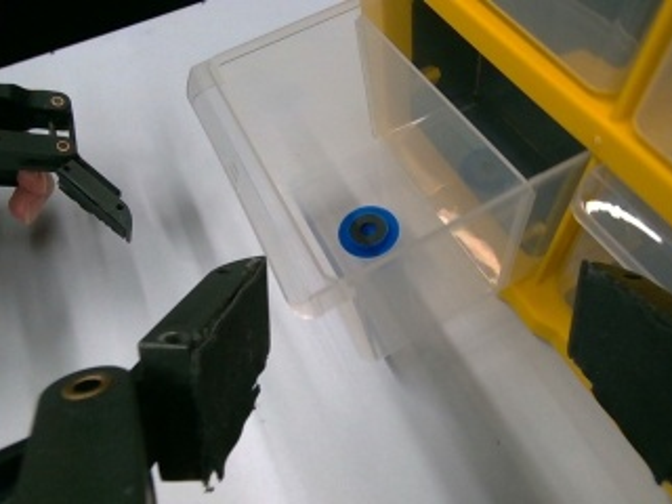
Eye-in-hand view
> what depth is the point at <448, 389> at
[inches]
8.1 inches or so.
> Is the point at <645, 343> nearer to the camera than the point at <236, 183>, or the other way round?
The point at <645, 343> is nearer the lens.
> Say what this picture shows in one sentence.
Dark gripper jaws are near an open transparent drawer of a yellow storage unit, with a round blue object with a dark ring in the drawer and another dark gripper at the left.
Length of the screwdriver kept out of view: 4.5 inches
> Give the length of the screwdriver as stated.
4.5 inches
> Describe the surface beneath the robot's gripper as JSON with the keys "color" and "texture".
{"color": "white or light grey", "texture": "smooth"}
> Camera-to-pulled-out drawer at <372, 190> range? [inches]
That's 10.7 inches.
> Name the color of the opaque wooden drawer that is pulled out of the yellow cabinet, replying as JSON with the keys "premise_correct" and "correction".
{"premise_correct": false, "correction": "The pulled-out drawer is not opaque wood; it is clear, see-through plastic."}
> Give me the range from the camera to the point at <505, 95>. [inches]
I'd say 9.8 inches.
